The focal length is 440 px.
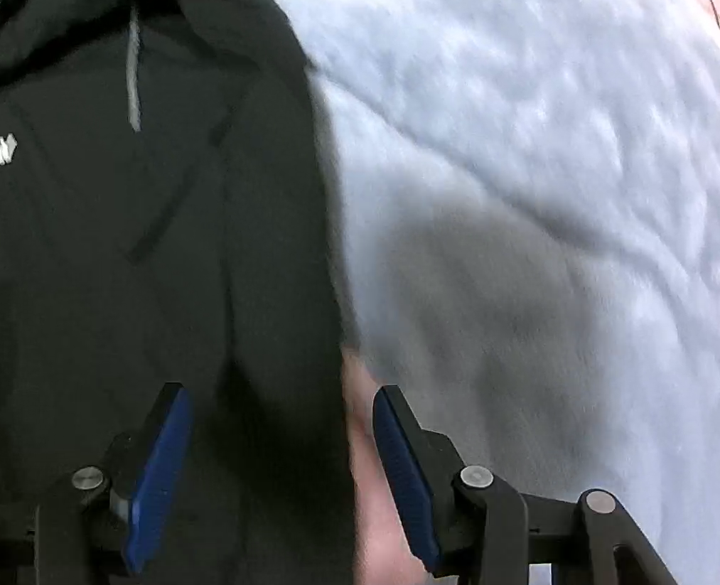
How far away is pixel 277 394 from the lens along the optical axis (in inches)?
5.86

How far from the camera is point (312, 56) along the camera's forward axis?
177mm

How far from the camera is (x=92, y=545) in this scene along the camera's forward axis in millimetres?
54

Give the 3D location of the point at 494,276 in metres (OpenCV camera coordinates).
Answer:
(0.052, -0.006, 0.164)

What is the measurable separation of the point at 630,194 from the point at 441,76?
99 millimetres

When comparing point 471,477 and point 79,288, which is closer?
point 471,477

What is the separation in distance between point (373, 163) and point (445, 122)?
0.037 metres

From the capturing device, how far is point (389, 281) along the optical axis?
16.6 cm

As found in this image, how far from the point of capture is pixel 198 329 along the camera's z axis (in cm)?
15.6

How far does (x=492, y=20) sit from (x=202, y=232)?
163 millimetres

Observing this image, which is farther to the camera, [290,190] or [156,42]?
[156,42]

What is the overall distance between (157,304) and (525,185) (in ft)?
0.517

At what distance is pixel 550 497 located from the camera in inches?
6.08

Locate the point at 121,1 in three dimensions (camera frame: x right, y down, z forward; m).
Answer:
(-0.111, -0.146, 0.157)

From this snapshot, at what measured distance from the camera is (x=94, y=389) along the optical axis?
0.157m

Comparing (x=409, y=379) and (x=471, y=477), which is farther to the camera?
(x=409, y=379)

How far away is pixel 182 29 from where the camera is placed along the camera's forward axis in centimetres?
17.3

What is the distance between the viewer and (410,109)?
6.87 inches

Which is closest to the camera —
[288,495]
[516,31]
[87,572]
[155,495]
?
[87,572]

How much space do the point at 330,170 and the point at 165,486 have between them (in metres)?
0.132

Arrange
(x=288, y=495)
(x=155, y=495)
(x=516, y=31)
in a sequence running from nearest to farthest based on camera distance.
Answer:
(x=155, y=495) → (x=288, y=495) → (x=516, y=31)

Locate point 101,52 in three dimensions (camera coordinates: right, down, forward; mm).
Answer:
(-131, -128, 176)

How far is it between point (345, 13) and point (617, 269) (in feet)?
0.542
